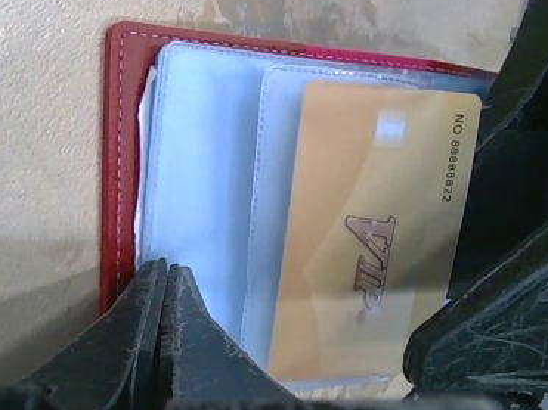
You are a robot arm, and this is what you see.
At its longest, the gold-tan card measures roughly 8.3 centimeters.
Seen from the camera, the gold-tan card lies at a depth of 15.4 centimeters.
